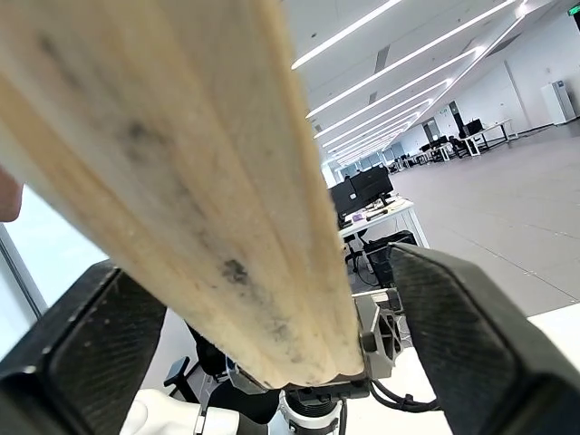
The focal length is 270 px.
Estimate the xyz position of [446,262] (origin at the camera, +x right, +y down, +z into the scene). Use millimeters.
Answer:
(40, 7, 69)

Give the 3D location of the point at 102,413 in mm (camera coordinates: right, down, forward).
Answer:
(-44, 43, 66)

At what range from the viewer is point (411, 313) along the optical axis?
0.267 ft

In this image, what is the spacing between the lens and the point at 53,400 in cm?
6.3

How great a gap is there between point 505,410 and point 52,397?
0.338ft

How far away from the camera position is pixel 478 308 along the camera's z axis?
5.5 cm

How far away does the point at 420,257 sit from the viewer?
78 millimetres

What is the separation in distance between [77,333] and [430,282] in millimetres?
86

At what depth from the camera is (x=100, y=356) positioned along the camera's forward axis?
69 millimetres

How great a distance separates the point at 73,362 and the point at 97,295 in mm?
17

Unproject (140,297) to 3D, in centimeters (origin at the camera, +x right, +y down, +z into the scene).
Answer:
(-4.2, 1.8, 7.9)

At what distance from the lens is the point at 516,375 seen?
52mm

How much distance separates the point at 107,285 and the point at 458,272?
83 mm

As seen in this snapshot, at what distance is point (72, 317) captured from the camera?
0.06m

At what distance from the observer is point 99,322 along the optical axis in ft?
0.22

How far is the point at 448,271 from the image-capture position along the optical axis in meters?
0.07
